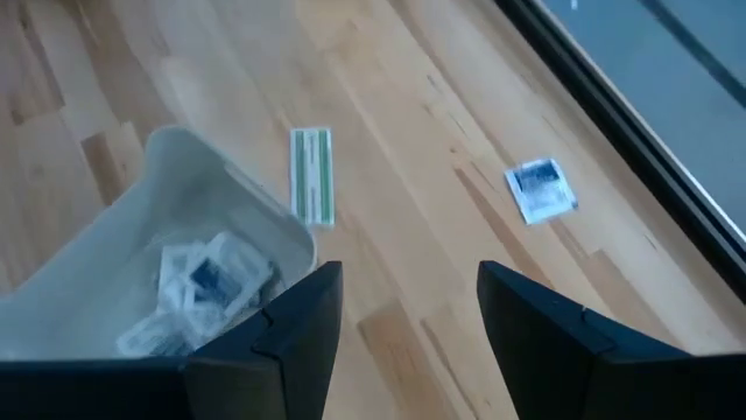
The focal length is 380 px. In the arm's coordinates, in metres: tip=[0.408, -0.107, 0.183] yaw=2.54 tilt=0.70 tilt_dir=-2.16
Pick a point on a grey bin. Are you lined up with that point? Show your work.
Grey bin: pixel (175, 158)
Spot straight below the gripper: (398, 318)
Offset right in the picture ≈ -0.152 m
Offset up in the picture ≈ 0.102 m
Picture right, in the arm's axes = (cos(yaw), sin(yaw)) = (cos(2.54), sin(2.54)) = (-0.824, 0.566)
Picture up, in the arm's axes = (-sin(yaw), cos(yaw)) = (-0.566, -0.824)
Move = offset right × picture right + offset up × picture up = -0.152 × (-0.824, 0.566) + 0.102 × (-0.566, -0.824) = (0.068, -0.170) m
Goal = tip + move = (0.408, -0.107) + (0.068, -0.170) = (0.476, -0.277) m
Length of the move = √(0.068² + (-0.170)²) = 0.183 m
Lined up (within 0.02 m)? 0.183 ≥ 0.02, so no
